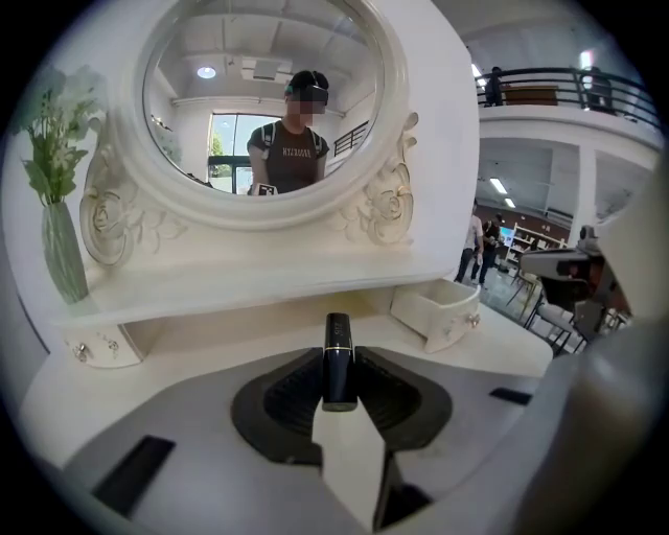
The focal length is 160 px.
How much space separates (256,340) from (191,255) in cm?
16.4

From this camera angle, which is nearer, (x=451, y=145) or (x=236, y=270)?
(x=236, y=270)

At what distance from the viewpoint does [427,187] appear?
410 mm

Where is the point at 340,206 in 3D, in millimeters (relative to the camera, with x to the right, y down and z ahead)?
(5, -108, 264)

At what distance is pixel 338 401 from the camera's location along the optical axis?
0.270 feet

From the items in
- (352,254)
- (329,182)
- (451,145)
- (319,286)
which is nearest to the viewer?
(319,286)

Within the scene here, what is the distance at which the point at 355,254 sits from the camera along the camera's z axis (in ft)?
1.039

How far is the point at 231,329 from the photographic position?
0.668 ft

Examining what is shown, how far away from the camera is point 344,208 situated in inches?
10.86

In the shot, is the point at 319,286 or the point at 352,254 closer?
the point at 319,286

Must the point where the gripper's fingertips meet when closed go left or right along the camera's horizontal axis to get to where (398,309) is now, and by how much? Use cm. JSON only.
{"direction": "right", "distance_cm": 9.9}

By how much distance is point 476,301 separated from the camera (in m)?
0.211

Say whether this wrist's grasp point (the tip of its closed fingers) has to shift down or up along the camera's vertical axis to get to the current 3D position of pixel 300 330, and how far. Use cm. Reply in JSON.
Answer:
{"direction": "down", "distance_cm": 4.2}

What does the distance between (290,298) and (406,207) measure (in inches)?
12.61

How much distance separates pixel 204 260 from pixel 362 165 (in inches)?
11.90

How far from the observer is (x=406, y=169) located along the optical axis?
11.45 inches

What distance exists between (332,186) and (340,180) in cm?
1.7

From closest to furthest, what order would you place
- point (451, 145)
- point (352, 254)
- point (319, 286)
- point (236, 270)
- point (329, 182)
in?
point (319, 286) → point (236, 270) → point (329, 182) → point (352, 254) → point (451, 145)

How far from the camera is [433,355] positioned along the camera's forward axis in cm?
18.6

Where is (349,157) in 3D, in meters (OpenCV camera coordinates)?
(0.021, -0.193, 0.239)

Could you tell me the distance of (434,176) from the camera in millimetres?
408

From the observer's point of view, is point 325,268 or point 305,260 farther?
point 305,260

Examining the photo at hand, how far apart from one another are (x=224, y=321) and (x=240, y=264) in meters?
0.097

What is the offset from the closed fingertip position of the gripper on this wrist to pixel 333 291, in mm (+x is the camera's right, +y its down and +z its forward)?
(-12, -26, 75)

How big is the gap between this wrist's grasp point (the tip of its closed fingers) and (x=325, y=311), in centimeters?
16.8

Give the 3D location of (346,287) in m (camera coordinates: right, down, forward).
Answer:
(0.011, 0.024, 0.190)

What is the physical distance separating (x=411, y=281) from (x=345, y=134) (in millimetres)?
287
